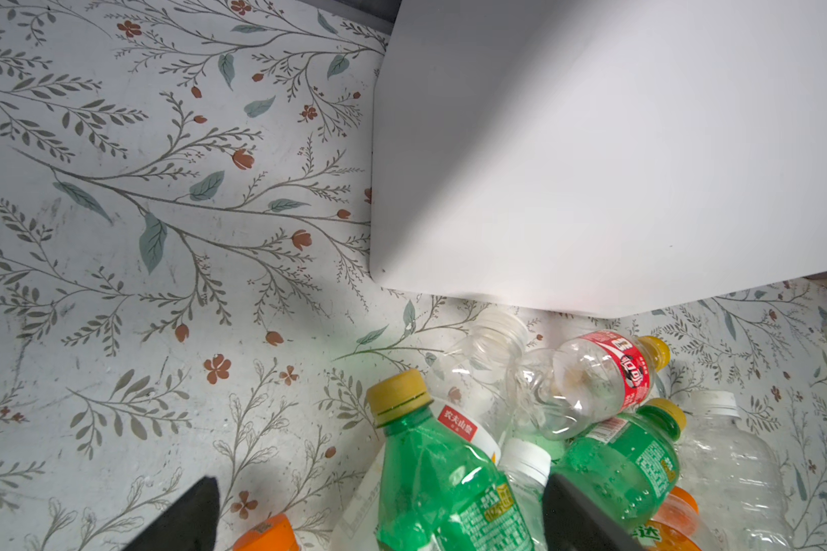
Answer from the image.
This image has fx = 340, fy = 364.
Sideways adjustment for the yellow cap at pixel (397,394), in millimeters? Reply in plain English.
The lateral move that lines the hand up with the yellow cap at pixel (397,394) is 10mm right.
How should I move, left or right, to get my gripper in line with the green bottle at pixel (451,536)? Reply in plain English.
Aligning the TCP with the green bottle at pixel (451,536) requires a shift to the right.
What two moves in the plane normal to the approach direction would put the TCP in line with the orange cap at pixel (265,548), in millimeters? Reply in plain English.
Lining up the fingers on the orange cap at pixel (265,548) means moving them 56mm left and 93mm down.
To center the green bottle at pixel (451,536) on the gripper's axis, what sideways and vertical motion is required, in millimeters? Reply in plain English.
Aligning the claw with the green bottle at pixel (451,536) in the gripper frame takes 33mm right and 68mm down.
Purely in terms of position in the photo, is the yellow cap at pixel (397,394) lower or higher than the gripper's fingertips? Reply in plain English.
The yellow cap at pixel (397,394) is higher in the photo.
